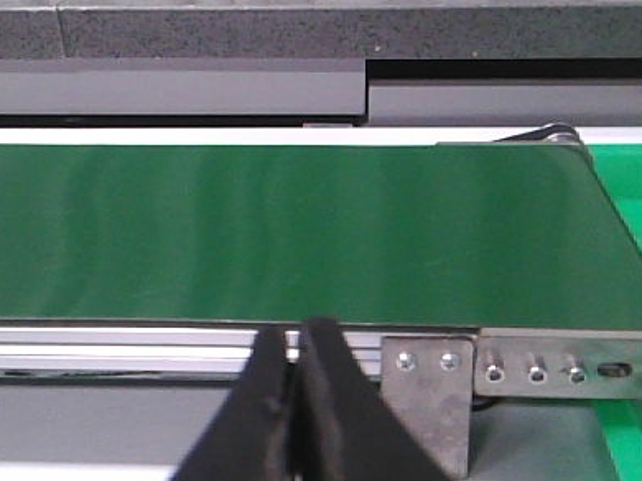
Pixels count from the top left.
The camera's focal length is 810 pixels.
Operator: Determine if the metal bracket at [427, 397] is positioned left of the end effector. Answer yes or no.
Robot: No
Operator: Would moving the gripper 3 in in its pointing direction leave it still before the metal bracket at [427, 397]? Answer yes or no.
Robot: Yes
